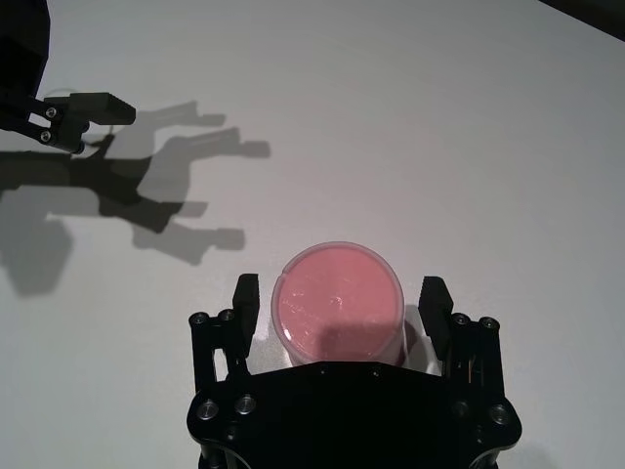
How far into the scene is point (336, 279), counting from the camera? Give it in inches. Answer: 6.3 in
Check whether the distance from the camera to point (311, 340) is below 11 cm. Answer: no
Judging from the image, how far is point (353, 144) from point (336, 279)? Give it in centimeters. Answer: 15.4 cm
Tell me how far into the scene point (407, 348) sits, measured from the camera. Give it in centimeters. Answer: 22.3 cm
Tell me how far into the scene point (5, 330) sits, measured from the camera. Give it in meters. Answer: 0.252 m
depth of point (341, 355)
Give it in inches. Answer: 5.8 in
